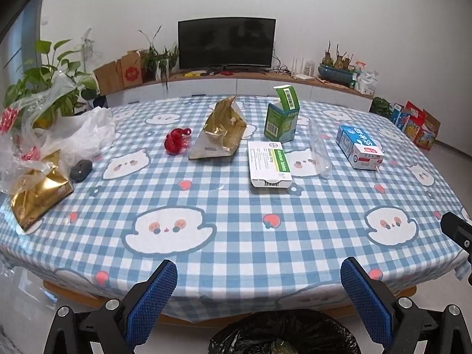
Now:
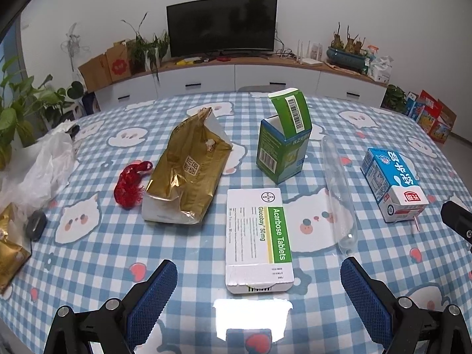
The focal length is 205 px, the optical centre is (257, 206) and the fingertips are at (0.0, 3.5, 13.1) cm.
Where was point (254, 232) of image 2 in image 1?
[266, 158]
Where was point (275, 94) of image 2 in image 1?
[277, 86]
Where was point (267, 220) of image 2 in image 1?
[273, 154]
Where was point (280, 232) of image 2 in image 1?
[282, 159]
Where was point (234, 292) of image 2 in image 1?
[255, 185]
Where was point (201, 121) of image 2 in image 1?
[230, 104]
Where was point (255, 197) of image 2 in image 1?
[265, 145]
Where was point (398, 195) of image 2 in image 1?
[359, 148]
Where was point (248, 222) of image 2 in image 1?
[262, 154]
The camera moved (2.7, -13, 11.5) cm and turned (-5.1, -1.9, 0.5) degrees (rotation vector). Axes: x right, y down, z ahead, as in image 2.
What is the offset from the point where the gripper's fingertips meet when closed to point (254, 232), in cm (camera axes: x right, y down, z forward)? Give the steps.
Match in image 1: (266, 158)
Lens distortion: small
Corrected for the turn = (266, 158) rotated by (5.1, 1.9, -0.5) degrees = (273, 138)
Parallax in y = 138 - 232 = -94 px
Pixels from centre = 138 - 206 = -68 px
Depth = (focal length * move down - pixels from centre * move ahead) / parallax = (205 * (-13) - (-68) * 11.5) / (-94) = (-2665 - (-782)) / (-94) = -1883 / (-94) = 20.0 cm
Right of the camera = (x - centre x) * depth / focal length = (254 - 257) * 20.0 / 205 = -0.3 cm
Down from the camera = (y - centre y) * depth / focal length = (232 - 206) * 20.0 / 205 = 2.5 cm
From the fingertips = (right, down, depth) - fingertips = (-0.3, 2.5, 20.0) - (0.0, 3.5, 13.1) = (-0.3, -1.0, 6.9) cm
Between the fingers? no
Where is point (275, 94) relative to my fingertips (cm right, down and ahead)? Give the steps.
Match in image 1: (277, 86)
Lens distortion: too large to triangulate
Depth by eye ~ 19.5 cm
Right of the camera ~ 1.9 cm
Down from the camera ~ -12.0 cm
From the fingertips = (right, down, depth) - fingertips = (1.9, -12.0, 19.5) - (0.0, 3.5, 13.1) = (1.9, -15.5, 6.4) cm
Between the fingers? no
